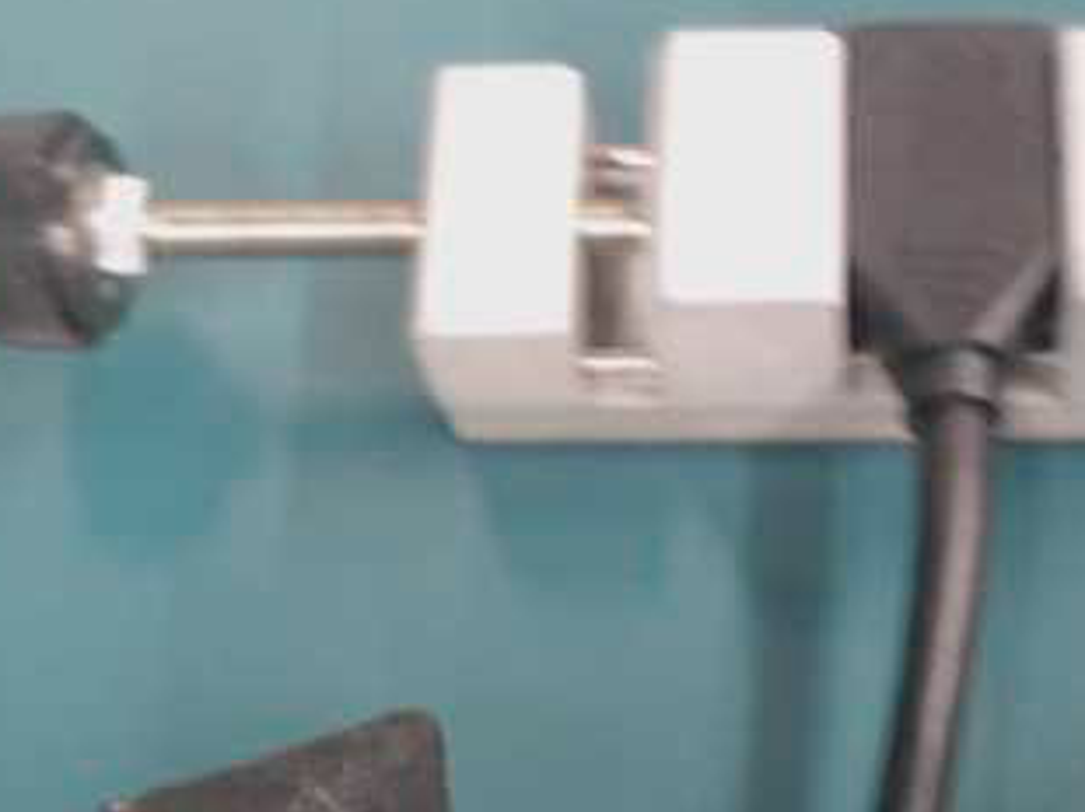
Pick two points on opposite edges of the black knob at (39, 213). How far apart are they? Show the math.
True size ≈ 1.9 cm
Edges: (31, 112), (51, 349)
Size in pixels = √((51 - 31)² + (349 - 112)²) = 238 px
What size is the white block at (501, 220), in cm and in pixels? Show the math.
True size ≈ 2.9 cm
Edges: (499, 418), (504, 68)
Size in pixels = √((504 - 499)² + (418 - 68)²) = 350 px
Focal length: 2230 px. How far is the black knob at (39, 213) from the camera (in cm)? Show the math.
Distance from the camera = focal length · true size / size in pixels = 2230 · 1.9 / 238 = 17.8 cm
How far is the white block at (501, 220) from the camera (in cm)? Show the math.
Distance from the camera = focal length · true size / size in pixels = 2230 · 2.9 / 350 = 18.5 cm
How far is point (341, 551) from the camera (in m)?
0.190
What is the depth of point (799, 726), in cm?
18.2
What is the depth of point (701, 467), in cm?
19.1
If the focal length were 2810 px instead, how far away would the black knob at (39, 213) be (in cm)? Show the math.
Distance from the camera = focal length · true size / size in pixels = 2810 · 1.9 / 238 = 22.4 cm
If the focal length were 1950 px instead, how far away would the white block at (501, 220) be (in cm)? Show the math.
Distance from the camera = focal length · true size / size in pixels = 1950 · 2.9 / 350 = 16.2 cm
